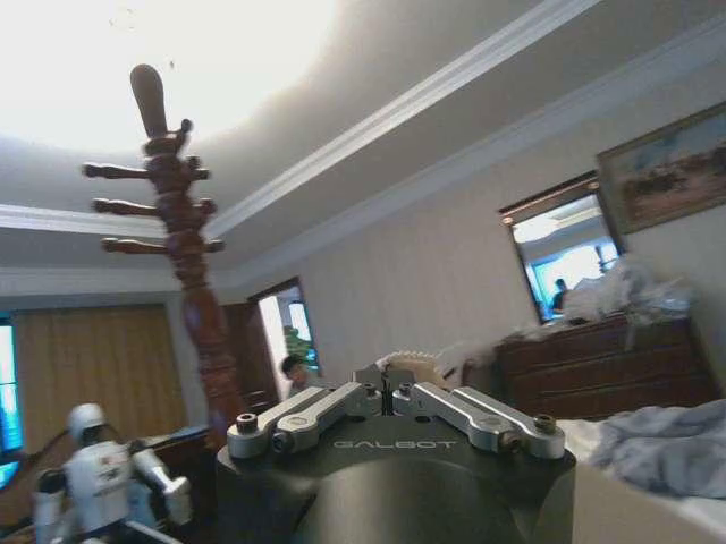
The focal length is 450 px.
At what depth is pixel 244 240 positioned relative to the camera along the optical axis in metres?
4.489

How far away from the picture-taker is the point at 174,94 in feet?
7.507

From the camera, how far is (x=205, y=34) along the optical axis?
1993 mm

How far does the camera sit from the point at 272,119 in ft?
9.159

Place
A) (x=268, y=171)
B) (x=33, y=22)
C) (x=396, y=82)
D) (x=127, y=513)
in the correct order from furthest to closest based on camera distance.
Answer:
(x=268, y=171), (x=396, y=82), (x=127, y=513), (x=33, y=22)

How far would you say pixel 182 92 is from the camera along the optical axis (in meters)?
2.316

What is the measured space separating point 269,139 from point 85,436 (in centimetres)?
206.2

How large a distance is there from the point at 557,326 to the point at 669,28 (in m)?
1.993

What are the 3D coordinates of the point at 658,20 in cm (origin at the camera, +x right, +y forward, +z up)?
(179.9, 262.8, 152.3)

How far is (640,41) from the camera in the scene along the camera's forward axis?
2.786 metres

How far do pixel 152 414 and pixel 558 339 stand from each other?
418.3cm

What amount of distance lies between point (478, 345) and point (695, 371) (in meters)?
1.523

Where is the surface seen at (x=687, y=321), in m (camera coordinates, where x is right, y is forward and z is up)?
(1.851, 2.460, -0.259)

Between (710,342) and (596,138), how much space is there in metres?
1.560

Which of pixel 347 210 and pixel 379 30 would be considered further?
pixel 347 210

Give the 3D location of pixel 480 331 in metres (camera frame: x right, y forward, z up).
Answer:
(1.026, 3.705, -0.471)

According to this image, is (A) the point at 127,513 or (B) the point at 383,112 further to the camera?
(B) the point at 383,112

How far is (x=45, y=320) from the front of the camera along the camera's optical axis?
173.68 inches

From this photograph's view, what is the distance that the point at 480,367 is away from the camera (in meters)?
2.998

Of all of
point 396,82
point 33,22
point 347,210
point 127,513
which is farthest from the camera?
point 347,210

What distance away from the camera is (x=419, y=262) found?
4050 millimetres

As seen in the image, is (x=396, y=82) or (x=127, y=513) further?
(x=396, y=82)

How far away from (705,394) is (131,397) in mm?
4954
